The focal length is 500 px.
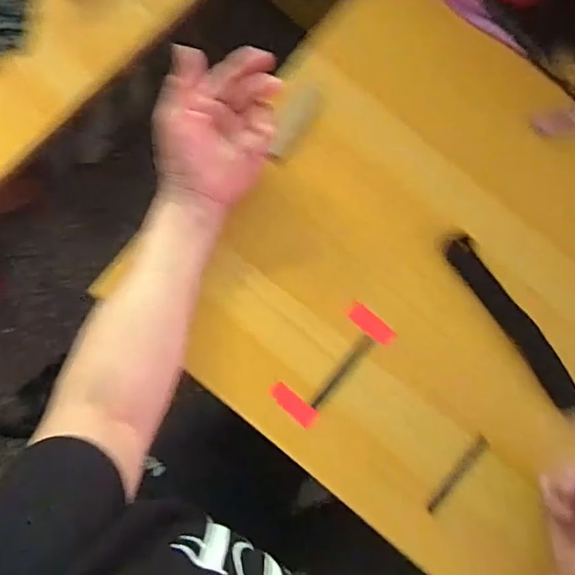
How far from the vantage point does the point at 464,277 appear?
49.1 cm

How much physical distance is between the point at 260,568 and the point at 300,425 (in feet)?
0.434

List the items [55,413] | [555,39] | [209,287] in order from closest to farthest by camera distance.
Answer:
[55,413]
[209,287]
[555,39]

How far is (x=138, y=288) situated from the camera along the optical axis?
0.417 m

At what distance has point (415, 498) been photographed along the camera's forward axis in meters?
0.462

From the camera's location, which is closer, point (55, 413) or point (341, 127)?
point (55, 413)

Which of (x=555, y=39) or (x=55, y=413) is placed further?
(x=555, y=39)

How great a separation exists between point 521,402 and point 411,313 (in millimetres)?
132

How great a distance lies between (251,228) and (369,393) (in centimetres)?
19.0

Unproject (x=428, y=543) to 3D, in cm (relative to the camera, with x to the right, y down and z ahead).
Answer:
(12.5, 22.8, 45.6)

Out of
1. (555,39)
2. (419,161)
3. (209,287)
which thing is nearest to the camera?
(209,287)

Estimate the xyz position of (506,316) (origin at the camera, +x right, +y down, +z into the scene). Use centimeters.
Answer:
(20.7, 2.7, 48.5)

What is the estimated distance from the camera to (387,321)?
1.592 ft

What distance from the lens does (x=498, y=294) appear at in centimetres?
48.3

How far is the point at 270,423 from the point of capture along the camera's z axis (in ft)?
1.496

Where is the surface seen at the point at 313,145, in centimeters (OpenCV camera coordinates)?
(2.4, -13.6, 48.0)

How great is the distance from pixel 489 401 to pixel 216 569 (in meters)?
0.298

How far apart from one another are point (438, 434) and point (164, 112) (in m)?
0.379

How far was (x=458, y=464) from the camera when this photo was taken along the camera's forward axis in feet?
1.563

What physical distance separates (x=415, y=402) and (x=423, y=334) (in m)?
0.065

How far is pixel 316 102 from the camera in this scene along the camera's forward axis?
49.6 centimetres

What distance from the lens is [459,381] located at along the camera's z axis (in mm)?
487
